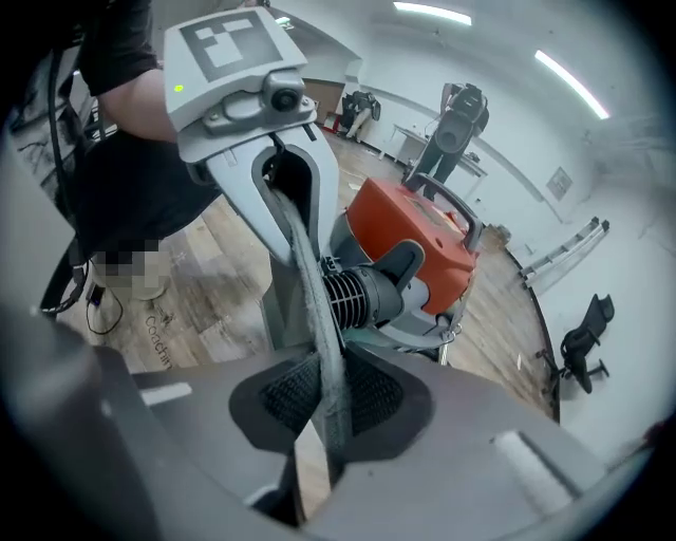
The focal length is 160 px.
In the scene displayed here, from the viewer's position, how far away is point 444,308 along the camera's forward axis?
18.8 cm

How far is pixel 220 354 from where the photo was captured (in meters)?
0.337

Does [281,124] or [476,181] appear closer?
[281,124]

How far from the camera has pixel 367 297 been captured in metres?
0.134

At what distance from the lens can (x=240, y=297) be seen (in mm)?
454

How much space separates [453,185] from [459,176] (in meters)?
0.235

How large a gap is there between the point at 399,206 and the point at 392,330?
15.7cm

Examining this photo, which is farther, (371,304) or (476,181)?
(476,181)

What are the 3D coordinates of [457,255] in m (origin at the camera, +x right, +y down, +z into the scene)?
(0.136, -0.010, 0.158)

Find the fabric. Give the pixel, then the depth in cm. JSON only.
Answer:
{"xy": [307, 264], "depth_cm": 10.8}

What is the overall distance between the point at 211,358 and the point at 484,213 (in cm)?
463.0

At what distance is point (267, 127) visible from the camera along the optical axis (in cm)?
9.2

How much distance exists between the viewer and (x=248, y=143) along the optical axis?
91mm

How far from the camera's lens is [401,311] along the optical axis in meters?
0.159

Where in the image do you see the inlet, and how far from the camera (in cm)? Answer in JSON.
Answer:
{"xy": [359, 296], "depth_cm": 13.3}

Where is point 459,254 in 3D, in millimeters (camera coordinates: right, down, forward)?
(143, -12, 163)

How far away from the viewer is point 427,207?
0.752ft

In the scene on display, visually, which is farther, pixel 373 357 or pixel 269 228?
pixel 269 228

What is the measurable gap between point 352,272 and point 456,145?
1.955 metres
